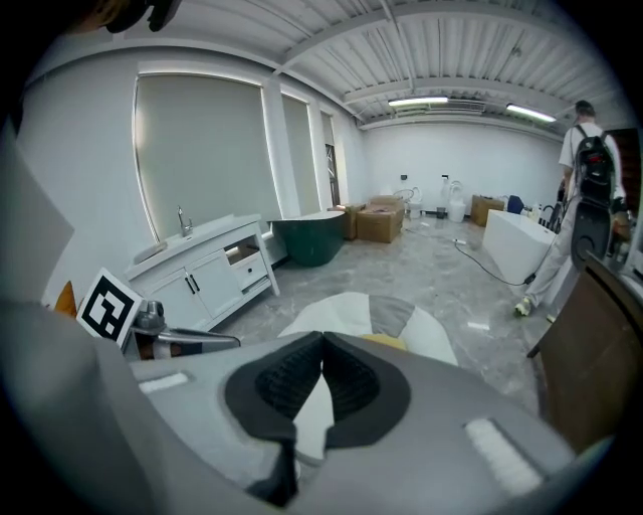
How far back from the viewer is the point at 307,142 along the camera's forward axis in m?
2.152

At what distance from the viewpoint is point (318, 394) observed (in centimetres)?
48.7

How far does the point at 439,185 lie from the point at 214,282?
14.904ft

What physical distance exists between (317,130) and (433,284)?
282.5 cm

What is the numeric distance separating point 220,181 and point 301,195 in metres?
1.240

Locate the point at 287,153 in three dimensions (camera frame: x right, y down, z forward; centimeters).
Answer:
(-45.5, -139.9, 175.4)

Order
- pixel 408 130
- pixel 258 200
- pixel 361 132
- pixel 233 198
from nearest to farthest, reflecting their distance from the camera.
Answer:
pixel 233 198
pixel 258 200
pixel 408 130
pixel 361 132

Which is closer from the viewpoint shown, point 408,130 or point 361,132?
point 408,130

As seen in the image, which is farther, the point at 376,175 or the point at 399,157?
the point at 376,175

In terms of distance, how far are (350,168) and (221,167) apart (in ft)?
8.757

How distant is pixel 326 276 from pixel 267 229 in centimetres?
98.0

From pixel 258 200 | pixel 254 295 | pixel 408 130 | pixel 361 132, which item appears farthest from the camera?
pixel 361 132

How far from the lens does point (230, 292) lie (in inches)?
39.87

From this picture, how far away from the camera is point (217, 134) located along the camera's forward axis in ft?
3.626

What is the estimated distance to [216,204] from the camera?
4.282ft

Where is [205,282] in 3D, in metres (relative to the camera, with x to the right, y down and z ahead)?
(-0.765, 0.151, 0.850)

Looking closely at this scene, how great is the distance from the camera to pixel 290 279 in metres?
1.640

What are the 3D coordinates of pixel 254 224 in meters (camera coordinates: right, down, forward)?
(-0.519, -0.264, 1.099)

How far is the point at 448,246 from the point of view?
5.816 feet

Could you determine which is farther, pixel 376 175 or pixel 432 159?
pixel 376 175

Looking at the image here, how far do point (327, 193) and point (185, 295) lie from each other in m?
2.543

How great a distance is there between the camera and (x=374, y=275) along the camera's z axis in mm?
1492

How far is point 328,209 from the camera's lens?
8.124 ft
